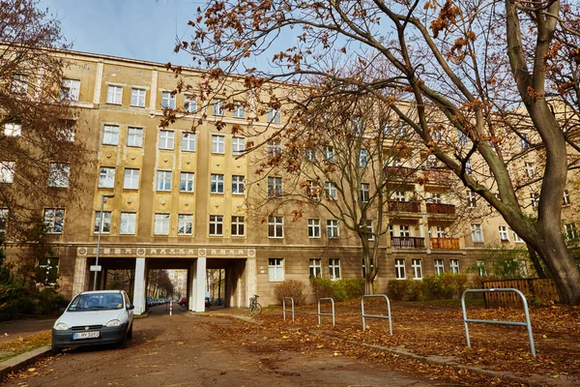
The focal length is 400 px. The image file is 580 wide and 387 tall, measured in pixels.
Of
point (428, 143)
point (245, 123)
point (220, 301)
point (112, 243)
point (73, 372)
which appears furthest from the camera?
point (220, 301)

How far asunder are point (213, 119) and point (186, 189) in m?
5.97

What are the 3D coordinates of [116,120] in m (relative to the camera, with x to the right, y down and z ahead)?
(-13.26, -5.58, 30.45)

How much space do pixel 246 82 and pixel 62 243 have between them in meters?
23.9

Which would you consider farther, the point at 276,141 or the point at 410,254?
the point at 410,254

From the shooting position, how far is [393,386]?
5.14 metres

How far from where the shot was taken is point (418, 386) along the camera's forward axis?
510 cm

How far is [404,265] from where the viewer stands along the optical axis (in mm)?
34750

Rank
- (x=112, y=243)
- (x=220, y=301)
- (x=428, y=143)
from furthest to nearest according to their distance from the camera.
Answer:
(x=220, y=301)
(x=112, y=243)
(x=428, y=143)

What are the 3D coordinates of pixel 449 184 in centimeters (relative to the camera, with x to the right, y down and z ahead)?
(828, -48, 2064)

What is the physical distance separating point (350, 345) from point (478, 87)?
1017 centimetres

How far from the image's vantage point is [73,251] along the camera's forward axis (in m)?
27.3

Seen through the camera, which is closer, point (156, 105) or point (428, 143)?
point (428, 143)

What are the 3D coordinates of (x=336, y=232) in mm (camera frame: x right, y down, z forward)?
(3955, 3303, 33625)

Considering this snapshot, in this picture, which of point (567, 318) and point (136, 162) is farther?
point (136, 162)

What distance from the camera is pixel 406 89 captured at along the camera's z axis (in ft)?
33.4

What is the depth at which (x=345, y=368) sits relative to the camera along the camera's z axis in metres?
6.55

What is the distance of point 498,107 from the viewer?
13.9 meters

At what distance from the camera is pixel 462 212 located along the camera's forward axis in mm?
19125

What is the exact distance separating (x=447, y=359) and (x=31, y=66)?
55.1 ft

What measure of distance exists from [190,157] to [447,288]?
2310 cm

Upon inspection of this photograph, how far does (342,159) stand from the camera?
96.2 ft

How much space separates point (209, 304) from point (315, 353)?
37.8m
